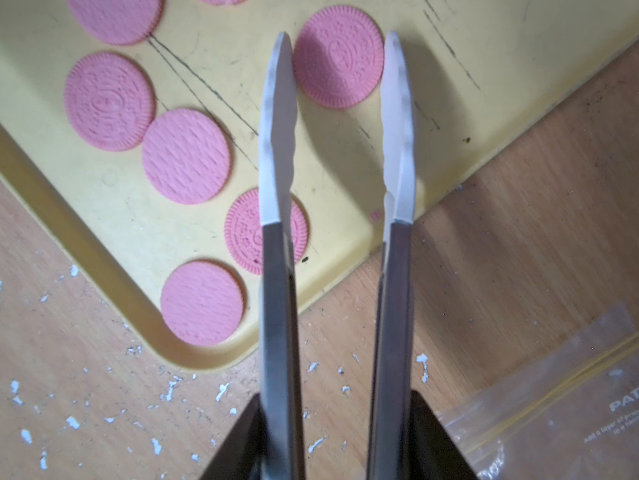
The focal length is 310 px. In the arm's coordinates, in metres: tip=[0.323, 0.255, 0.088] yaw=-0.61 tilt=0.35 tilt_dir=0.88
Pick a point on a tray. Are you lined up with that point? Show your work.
Tray: at (473, 63)
Spot straight below the gripper: (325, 310)
Offset right in the image: about 0.071 m
Offset up in the image: about 0.118 m
Image right, in the arm's axes = (cos(yaw), sin(yaw)) = (cos(-0.61), sin(-0.61)) = (0.820, -0.573)
Image up, in the arm's axes = (-sin(yaw), cos(yaw)) = (0.573, 0.820)
Move = offset right * image right + offset up * image up = 0.071 * (0.820, -0.573) + 0.118 * (0.573, 0.820) = (0.126, 0.056) m
Target = tip + move = (0.323, 0.255) + (0.126, 0.056) = (0.449, 0.311) m
Length of the move = sqrt(0.126^2 + 0.056^2) = 0.138 m
Lined up (within 0.02 m)? 0.138 >= 0.02, so no
